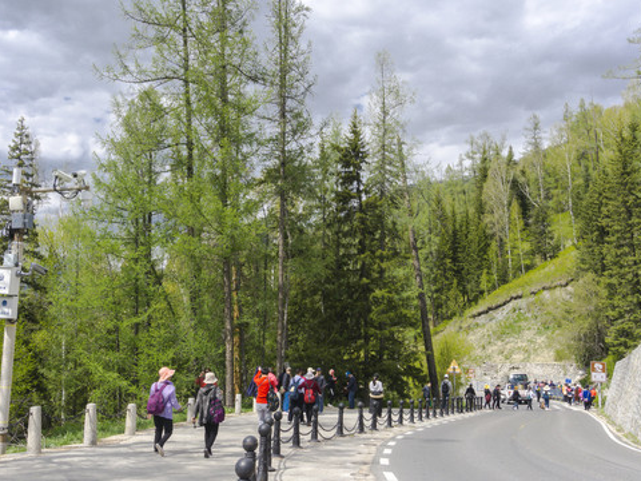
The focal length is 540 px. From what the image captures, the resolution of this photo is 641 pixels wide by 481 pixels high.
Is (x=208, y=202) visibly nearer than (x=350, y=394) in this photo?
Yes

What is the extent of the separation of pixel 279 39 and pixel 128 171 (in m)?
9.50

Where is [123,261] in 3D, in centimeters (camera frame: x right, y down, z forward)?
(-922, 96, 2491)

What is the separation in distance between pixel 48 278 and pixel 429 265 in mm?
55476

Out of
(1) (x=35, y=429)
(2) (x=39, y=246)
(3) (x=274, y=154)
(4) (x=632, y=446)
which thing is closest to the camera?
(1) (x=35, y=429)

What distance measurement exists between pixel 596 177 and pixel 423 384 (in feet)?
175

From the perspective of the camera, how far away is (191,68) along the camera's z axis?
21.6 metres

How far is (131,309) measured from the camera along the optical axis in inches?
1007

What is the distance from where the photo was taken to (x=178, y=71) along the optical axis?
73.3ft

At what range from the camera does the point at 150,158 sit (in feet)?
86.1

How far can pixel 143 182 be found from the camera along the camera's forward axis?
25415 mm

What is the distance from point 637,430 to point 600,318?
40.5 metres

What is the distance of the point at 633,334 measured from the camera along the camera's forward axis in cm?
4746

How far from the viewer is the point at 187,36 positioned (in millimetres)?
23269

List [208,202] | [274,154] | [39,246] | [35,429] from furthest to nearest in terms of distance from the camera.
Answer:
[39,246]
[274,154]
[208,202]
[35,429]

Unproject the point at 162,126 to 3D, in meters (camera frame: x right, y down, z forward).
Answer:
(-6.96, -5.02, 23.44)

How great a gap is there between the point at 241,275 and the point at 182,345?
9.11 metres

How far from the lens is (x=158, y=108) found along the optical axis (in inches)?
890

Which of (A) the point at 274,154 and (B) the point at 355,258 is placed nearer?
(A) the point at 274,154

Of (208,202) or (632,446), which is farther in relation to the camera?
(208,202)

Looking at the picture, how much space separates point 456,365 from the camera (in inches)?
1471

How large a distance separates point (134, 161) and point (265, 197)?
23.2ft

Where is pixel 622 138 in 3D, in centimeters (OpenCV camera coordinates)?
(2938, -994, 5315)
